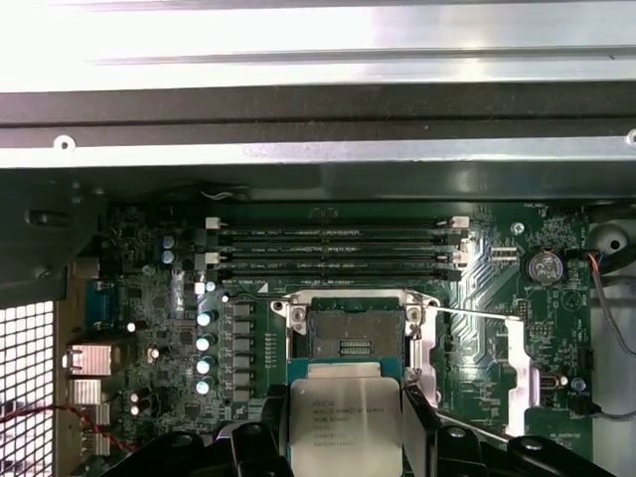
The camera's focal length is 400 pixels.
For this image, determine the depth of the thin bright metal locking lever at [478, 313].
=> about 238 mm
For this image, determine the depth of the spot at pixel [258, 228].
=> about 243 mm
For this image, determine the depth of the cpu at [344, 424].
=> about 147 mm
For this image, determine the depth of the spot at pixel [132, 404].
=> about 236 mm
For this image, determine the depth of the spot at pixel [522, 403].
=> about 183 mm
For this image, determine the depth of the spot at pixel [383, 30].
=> about 260 mm
